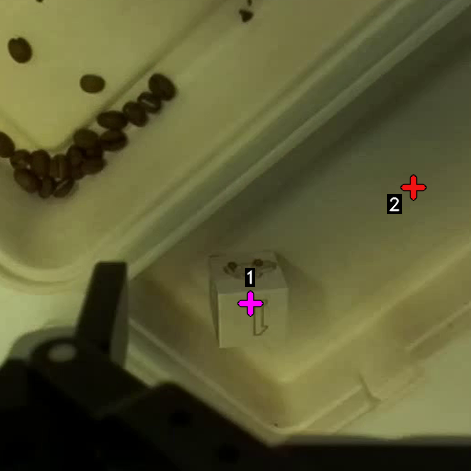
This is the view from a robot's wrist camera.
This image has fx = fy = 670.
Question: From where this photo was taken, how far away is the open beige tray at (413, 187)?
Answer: 301 millimeters.

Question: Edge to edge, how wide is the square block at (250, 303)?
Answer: 33 millimeters.

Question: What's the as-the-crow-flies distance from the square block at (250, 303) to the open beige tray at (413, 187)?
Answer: 91 millimeters.

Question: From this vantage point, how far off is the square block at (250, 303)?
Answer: 283 millimeters.

